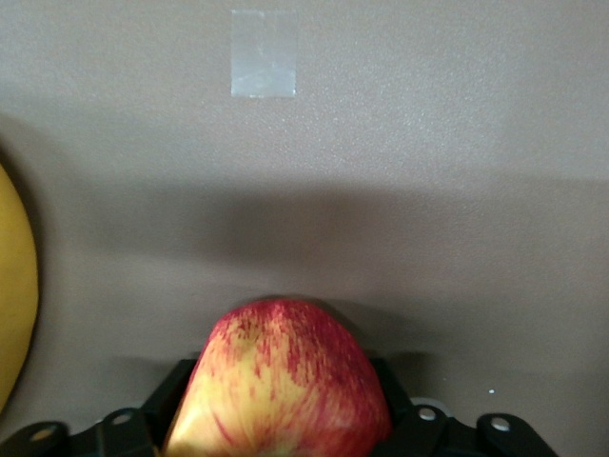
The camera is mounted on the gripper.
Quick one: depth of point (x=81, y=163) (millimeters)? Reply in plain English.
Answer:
About 139 mm.
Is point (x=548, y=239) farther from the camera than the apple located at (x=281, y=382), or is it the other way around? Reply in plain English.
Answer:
The farther one is point (x=548, y=239).
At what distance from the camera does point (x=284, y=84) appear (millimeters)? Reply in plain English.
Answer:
About 133 mm from the camera.
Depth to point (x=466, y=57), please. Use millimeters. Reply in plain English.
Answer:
Somewhere near 131 mm.
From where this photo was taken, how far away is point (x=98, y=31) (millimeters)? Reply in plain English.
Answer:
130 mm.
